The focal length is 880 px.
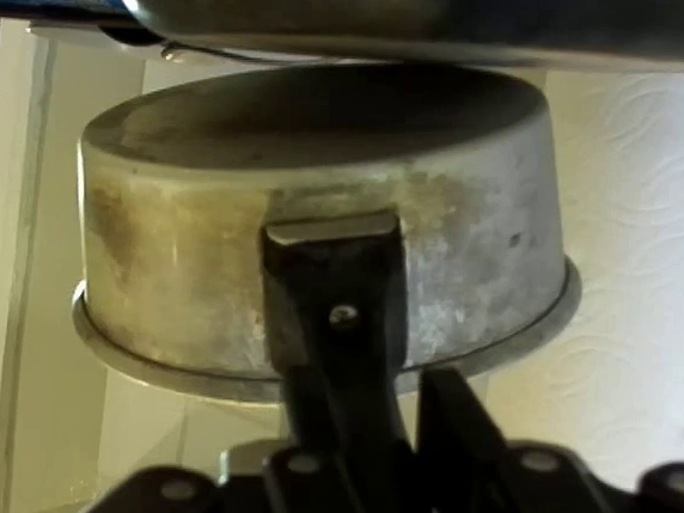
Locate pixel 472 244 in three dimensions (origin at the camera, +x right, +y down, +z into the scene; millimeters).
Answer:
(24, -2, 172)

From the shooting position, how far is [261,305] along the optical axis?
164mm

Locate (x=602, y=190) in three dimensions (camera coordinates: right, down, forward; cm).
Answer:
(11.2, -2.8, 40.9)

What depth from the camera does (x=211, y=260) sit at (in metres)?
0.162

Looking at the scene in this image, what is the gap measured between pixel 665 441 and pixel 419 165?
265 millimetres

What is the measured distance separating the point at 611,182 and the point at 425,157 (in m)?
0.263

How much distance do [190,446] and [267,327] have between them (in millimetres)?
628

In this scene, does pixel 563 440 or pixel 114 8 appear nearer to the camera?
pixel 563 440

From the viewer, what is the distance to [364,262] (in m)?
0.151

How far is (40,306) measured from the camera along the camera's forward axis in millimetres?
894

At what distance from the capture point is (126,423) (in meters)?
0.812

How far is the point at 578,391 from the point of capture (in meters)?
0.401

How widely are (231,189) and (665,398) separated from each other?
283mm

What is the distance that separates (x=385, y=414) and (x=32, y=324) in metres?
0.831

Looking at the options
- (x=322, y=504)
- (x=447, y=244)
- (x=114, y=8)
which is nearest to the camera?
(x=322, y=504)

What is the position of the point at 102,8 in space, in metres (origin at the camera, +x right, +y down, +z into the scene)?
(-0.135, -0.140, 0.490)

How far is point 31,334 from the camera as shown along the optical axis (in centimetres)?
90.0

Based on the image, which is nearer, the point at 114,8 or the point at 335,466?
the point at 335,466

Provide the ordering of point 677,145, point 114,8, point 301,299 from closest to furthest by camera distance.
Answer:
point 301,299 → point 677,145 → point 114,8

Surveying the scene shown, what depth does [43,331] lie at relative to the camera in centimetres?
89.5

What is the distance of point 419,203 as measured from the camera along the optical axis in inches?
6.48

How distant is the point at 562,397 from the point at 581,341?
0.026 meters
